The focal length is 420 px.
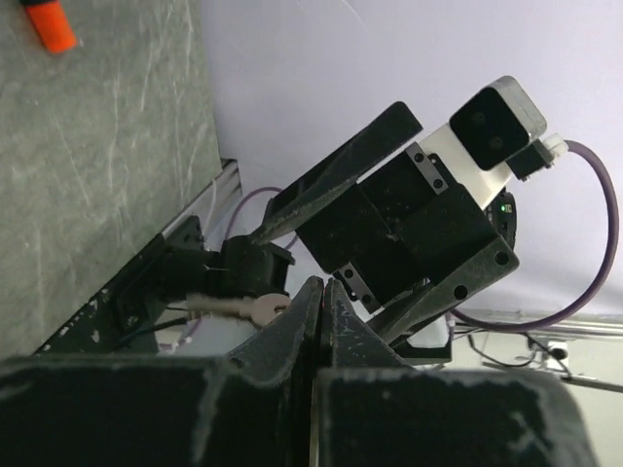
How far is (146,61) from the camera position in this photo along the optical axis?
47.7cm

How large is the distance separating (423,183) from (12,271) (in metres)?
0.302

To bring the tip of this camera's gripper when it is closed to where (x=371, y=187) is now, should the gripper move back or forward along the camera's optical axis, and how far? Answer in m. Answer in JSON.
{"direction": "forward", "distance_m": 0.114}

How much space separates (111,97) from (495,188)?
36.8 cm

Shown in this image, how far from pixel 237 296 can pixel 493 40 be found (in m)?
0.504

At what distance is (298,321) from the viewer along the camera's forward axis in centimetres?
10.0

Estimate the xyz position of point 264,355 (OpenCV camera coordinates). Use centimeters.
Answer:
(-0.9, 2.3, 8.0)

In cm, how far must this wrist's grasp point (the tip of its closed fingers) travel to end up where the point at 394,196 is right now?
12.8

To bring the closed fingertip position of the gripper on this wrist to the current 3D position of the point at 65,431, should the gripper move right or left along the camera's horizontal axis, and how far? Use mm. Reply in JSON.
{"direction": "left", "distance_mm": 24}

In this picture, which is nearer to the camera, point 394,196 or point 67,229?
point 394,196

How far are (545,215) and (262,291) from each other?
20.42 inches

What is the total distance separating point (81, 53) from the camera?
0.381 m

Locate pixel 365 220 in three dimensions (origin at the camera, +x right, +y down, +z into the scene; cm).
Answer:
(3.4, -0.8, 25.8)

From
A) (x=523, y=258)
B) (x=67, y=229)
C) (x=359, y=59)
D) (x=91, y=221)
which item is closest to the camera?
(x=67, y=229)

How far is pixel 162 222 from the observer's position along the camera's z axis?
1.731 feet

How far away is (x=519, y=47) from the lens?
58.5cm

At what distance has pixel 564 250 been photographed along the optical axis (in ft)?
2.353

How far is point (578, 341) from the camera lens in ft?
2.587

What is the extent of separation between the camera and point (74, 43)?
13.71 inches

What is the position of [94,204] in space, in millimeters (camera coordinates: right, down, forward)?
(-201, -27, 407)

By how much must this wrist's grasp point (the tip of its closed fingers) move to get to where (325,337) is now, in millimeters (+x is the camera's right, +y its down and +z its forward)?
(-2, 4, -58)

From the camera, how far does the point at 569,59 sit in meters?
0.579

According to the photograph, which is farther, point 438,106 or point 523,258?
point 523,258

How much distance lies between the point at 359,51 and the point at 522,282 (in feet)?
1.676

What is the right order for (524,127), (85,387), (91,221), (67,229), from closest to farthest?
(85,387) < (524,127) < (67,229) < (91,221)

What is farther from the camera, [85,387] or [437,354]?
[437,354]

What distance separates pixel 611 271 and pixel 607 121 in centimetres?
28.6
